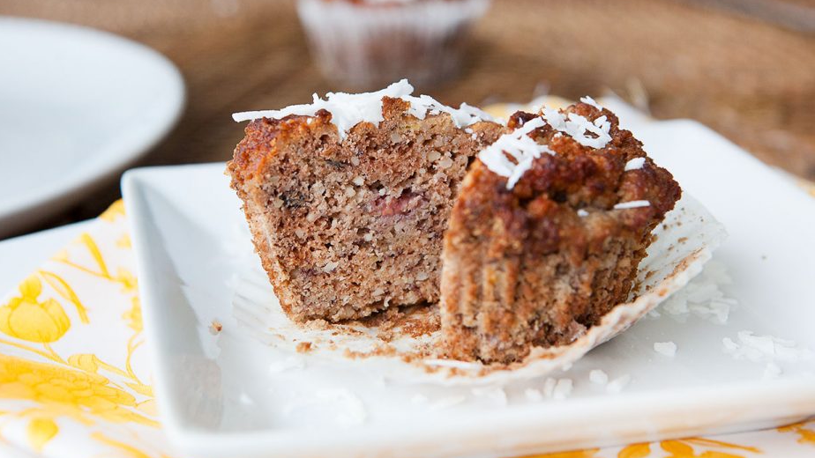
Am I right that the muffin half located at (548, 233) is wider than 0.08 m? Answer yes or no. no
please estimate depth for the muffin half located at (548, 233) approximately 0.273 m
Can you tell me which is farther away, the blurred muffin in background located at (392, 24) or the white paper liner located at (406, 360)? the blurred muffin in background
What is the longest dimension of the white paper liner located at (406, 360)? approximately 0.110 m
The muffin half located at (548, 233): how long? approximately 0.059 m
